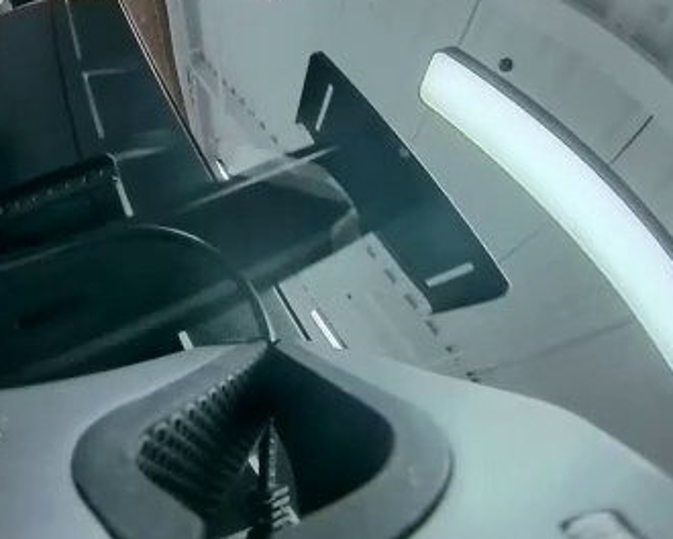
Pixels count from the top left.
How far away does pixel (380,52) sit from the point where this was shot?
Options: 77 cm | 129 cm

129 cm

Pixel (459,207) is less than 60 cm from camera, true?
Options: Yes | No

No

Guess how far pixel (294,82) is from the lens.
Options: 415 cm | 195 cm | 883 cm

195 cm

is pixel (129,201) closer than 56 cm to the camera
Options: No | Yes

Yes

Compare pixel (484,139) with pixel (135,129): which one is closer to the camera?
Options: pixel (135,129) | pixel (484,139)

pixel (135,129)

